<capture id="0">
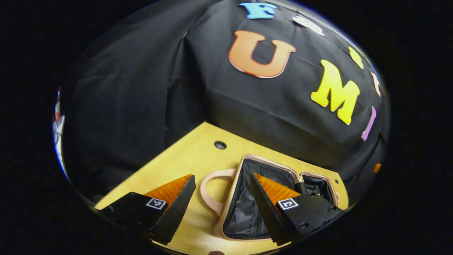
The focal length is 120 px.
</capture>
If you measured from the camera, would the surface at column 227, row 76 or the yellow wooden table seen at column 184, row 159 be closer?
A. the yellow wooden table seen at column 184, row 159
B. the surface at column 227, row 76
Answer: A
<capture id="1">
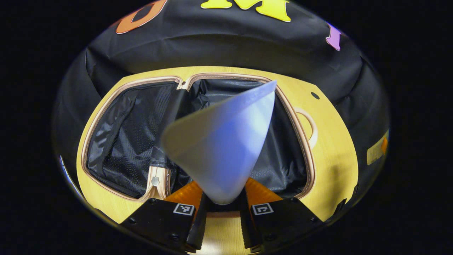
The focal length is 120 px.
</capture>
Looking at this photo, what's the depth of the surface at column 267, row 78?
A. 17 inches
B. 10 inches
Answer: B
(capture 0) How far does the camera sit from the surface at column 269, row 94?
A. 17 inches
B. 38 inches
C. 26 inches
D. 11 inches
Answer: A
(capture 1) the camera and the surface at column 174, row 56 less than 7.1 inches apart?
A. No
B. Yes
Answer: A
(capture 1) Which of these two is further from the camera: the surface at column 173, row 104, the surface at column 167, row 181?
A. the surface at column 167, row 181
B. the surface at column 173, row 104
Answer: B
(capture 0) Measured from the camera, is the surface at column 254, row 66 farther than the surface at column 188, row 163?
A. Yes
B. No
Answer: A
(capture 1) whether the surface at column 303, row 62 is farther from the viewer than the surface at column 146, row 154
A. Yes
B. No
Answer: A
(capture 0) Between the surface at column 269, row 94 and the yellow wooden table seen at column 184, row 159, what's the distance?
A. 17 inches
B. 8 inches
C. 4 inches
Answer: A
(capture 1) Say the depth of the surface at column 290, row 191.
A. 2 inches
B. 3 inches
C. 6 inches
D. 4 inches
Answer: C
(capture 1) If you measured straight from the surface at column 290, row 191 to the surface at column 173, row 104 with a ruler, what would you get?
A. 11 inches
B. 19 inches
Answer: A
